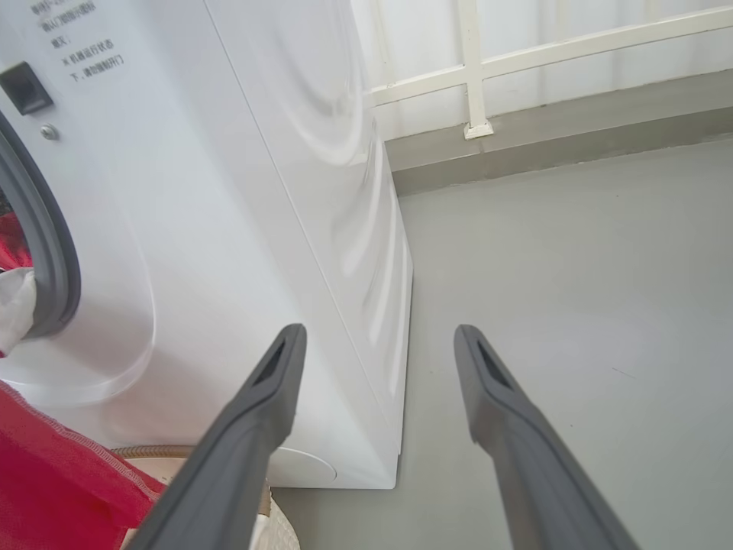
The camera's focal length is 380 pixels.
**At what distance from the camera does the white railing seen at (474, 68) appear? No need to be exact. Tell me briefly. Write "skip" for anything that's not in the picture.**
About 0.83 m.

